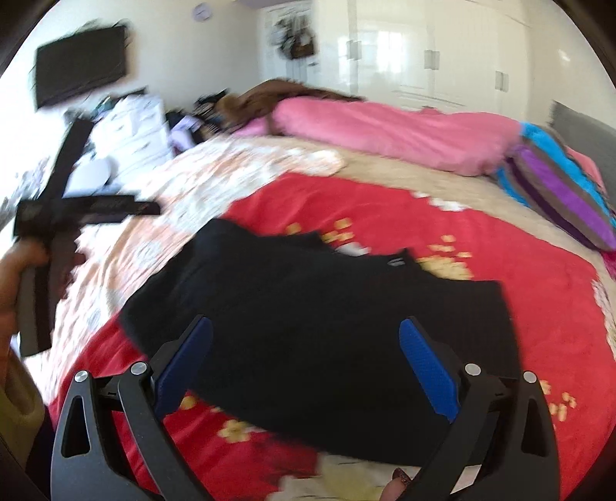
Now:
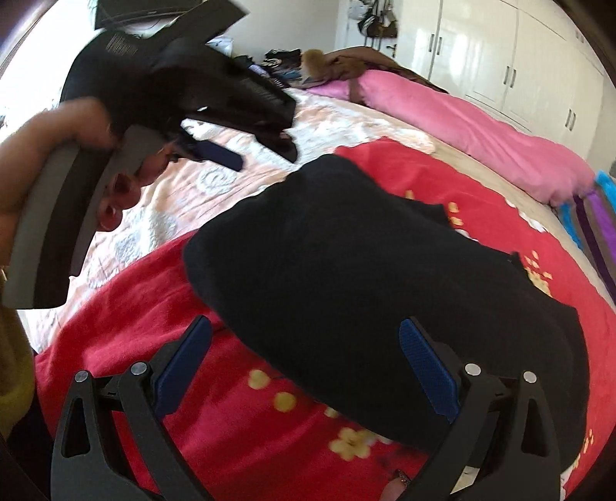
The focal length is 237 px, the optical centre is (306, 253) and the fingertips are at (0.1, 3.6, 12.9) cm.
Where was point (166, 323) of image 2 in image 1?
[120, 364]
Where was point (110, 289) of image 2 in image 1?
[87, 349]
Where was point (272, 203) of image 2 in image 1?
[166, 275]
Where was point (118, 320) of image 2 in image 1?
[95, 368]
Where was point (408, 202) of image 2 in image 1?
[285, 239]
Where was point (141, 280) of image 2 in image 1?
[104, 340]
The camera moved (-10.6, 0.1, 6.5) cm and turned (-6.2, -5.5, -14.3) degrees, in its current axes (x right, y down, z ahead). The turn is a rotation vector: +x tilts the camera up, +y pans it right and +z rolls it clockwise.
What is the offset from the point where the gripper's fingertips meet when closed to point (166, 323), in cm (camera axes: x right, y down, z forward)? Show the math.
Match in image 1: (120, 364)
Lens distortion: too large to triangulate
Depth ≈ 13.7 cm
Right of the camera ≈ -9.6 cm
Down from the camera ≈ 4.8 cm
Offset = (right, down, depth) - fingertips = (-9.6, 4.8, 13.7) - (0.1, 3.6, 12.9) = (-9.7, 1.2, 0.8) cm
Between the fingers? no
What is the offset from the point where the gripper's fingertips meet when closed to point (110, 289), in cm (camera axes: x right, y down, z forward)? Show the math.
Match in image 1: (87, 349)
Lens distortion: too large to triangulate
Depth ≈ 13.8 cm
Right of the camera ≈ -15.5 cm
Down from the camera ≈ 2.8 cm
Offset = (right, down, depth) - fingertips = (-15.5, 2.8, 13.8) - (0.1, 3.6, 12.9) = (-15.6, -0.8, 0.9) cm
Between the fingers? no
